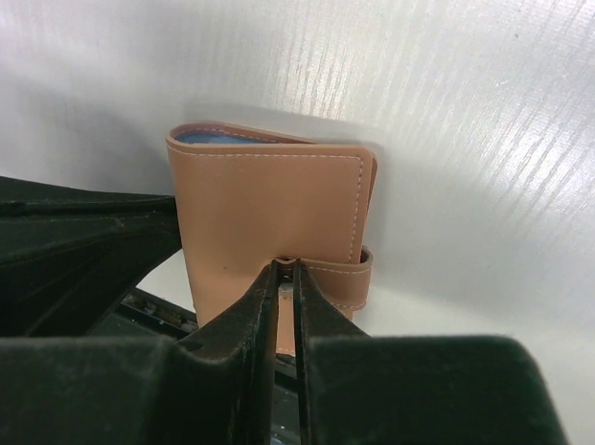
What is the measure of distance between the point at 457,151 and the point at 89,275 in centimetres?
13.7

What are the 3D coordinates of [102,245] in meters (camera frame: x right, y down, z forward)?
(-0.069, 0.008, 0.134)

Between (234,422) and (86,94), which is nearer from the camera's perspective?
(234,422)

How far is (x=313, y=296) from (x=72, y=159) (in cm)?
13.7

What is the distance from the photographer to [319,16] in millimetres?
114

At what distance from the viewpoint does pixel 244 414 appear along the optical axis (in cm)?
7.2

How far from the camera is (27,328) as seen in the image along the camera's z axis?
0.425 ft

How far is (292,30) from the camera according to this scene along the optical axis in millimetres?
118

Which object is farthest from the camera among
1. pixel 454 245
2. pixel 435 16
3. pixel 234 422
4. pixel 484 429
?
pixel 454 245

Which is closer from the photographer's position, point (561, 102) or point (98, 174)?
point (561, 102)

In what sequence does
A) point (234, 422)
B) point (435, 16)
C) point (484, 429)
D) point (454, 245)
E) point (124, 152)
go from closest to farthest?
point (484, 429), point (234, 422), point (435, 16), point (454, 245), point (124, 152)

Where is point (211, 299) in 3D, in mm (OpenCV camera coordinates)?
(-38, 33, 164)

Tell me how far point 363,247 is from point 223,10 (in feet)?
0.316

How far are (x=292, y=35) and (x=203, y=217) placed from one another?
0.070 metres

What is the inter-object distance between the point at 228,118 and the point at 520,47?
0.096 metres

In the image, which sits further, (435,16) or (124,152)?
(124,152)

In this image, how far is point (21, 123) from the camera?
0.173 metres

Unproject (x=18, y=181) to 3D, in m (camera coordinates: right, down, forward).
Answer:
(-0.091, -0.014, 0.123)

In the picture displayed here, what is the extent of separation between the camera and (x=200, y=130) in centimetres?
14.0

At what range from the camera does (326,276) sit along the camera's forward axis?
0.144m

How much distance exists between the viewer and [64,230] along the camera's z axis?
12.0 cm

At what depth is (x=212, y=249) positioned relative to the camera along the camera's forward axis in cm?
14.9

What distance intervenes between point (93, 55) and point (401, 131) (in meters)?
0.119
